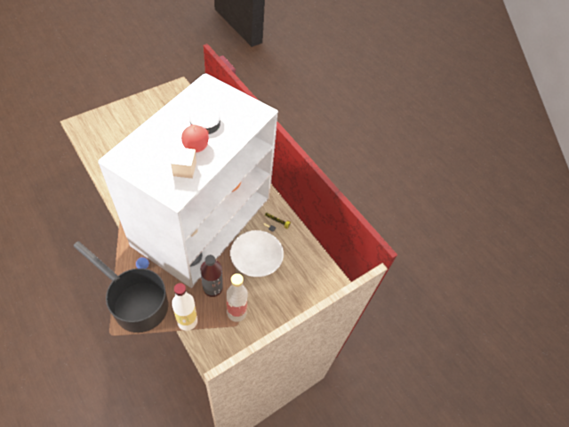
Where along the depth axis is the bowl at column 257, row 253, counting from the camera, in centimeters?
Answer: Around 154 cm
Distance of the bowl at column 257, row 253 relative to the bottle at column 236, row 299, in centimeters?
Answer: Around 28 cm
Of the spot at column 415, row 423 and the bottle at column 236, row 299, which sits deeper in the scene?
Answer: The spot at column 415, row 423
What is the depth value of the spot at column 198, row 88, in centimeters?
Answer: Around 136 cm
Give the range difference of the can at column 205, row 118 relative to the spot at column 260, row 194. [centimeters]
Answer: Around -43 cm
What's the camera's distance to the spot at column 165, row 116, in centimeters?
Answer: Around 128 cm
